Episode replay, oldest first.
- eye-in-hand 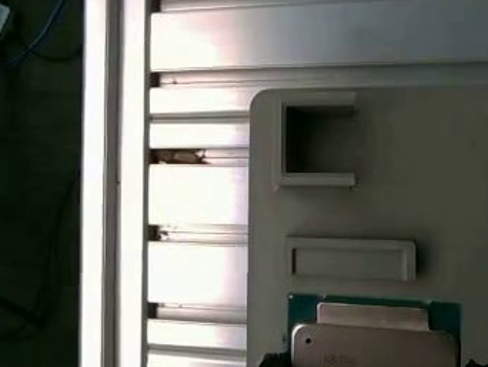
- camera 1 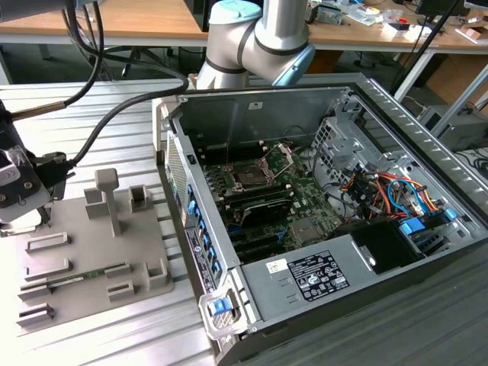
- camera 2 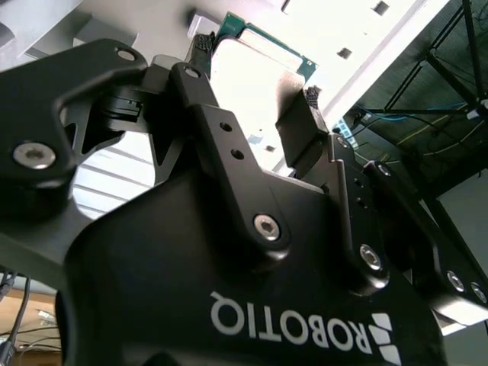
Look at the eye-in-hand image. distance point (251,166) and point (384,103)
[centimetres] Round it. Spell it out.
seven centimetres

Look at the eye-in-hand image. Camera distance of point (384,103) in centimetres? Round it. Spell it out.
twenty-seven centimetres

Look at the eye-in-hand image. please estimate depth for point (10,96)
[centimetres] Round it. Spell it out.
one hundred eight centimetres

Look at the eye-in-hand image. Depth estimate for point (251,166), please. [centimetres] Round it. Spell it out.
twenty-seven centimetres

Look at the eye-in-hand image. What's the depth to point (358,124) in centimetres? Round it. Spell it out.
twenty-seven centimetres

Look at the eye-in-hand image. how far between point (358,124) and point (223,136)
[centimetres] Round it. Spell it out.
seven centimetres

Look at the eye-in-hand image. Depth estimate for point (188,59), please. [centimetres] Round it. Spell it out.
twenty-eight centimetres

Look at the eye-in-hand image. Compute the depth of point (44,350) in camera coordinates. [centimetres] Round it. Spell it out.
one hundred five centimetres

